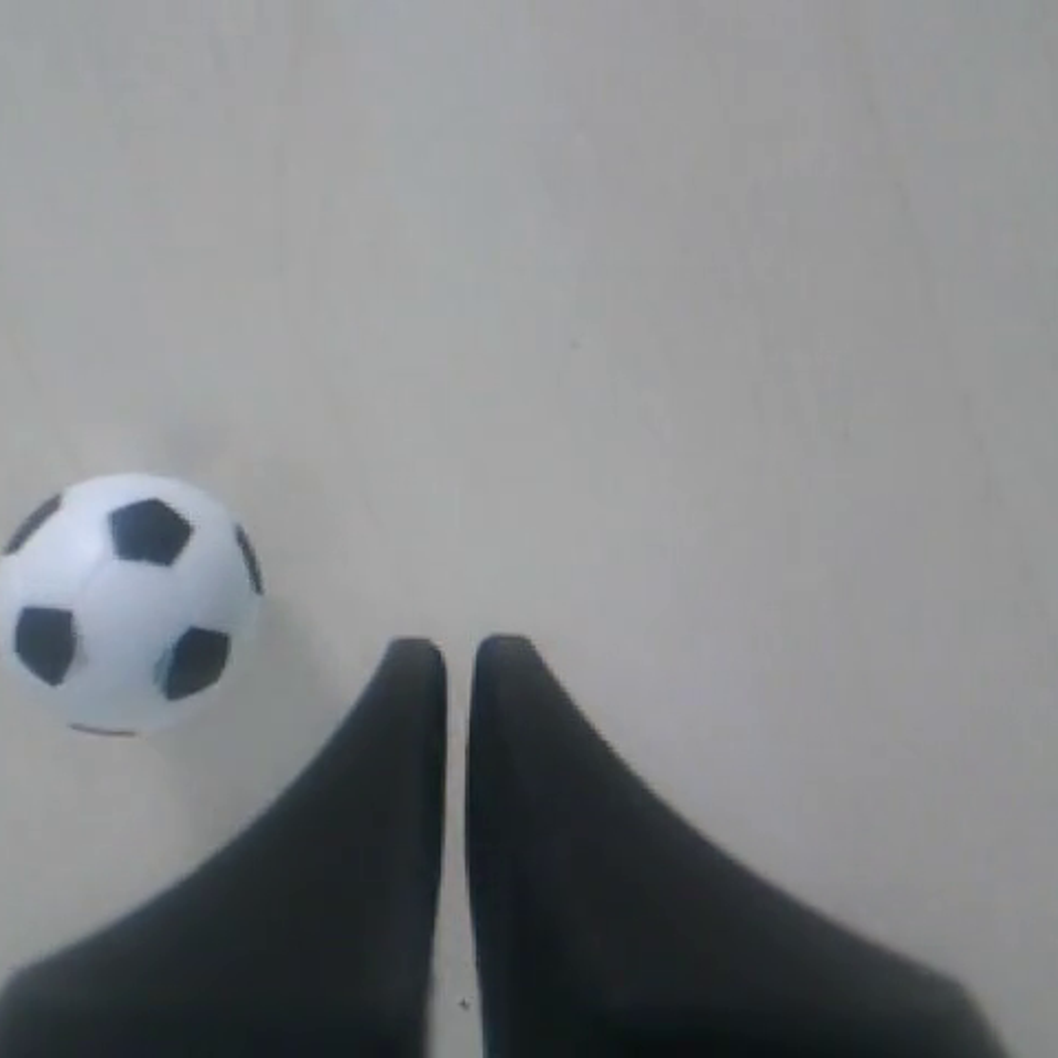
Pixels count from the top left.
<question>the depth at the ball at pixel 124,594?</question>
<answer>Around 5.2in.</answer>
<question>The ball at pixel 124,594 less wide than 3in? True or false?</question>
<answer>true</answer>
